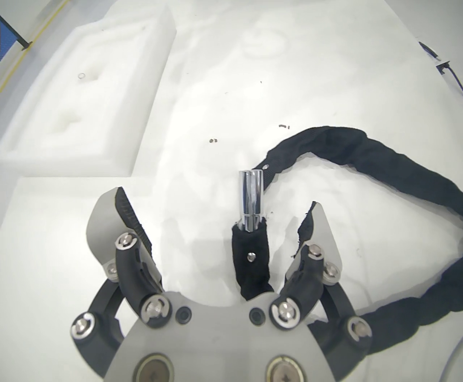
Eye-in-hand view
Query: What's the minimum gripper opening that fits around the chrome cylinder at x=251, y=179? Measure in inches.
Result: The chrome cylinder at x=251, y=179: about 0.7 inches.
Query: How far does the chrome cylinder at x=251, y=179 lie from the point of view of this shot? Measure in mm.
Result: Roughly 132 millimetres from the viewpoint.
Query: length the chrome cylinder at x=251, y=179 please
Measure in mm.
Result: I'd put the chrome cylinder at x=251, y=179 at 48 millimetres.
